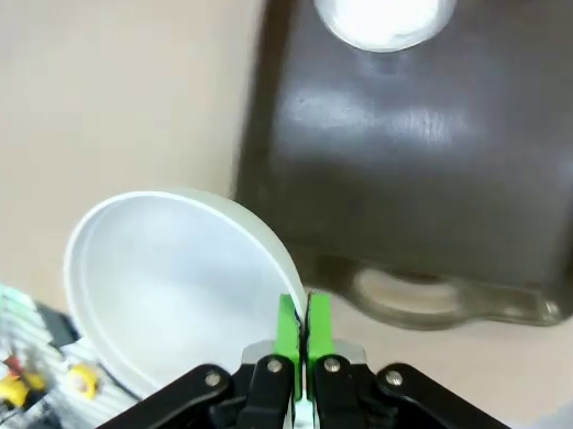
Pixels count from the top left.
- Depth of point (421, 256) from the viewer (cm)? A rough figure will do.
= 29
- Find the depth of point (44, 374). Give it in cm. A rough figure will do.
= 66
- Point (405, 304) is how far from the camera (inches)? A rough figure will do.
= 11
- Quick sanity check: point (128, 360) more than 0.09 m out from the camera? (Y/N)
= Y
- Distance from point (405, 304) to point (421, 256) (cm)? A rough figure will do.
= 4
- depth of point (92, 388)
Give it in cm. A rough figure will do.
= 61
